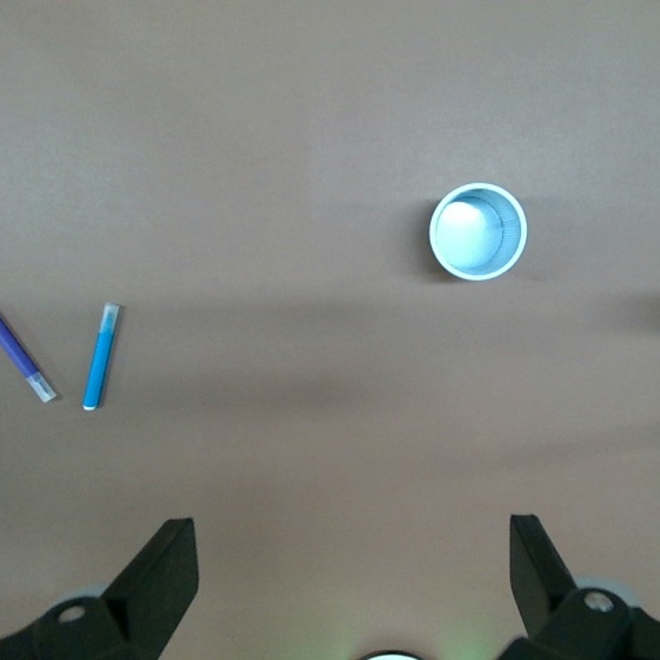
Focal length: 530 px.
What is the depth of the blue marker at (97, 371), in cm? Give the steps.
Actual span ≈ 13.2 cm
Opposite edges: (89, 410), (112, 303)
Apparent span = sqrt((112 - 89)^2 + (410 - 303)^2) = 109 px
Depth = focal length * actual span / apparent span = 530 * 13.2 / 109 = 64.2 cm
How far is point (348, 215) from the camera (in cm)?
58.8
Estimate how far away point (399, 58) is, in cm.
55.6
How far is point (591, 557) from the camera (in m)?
0.66
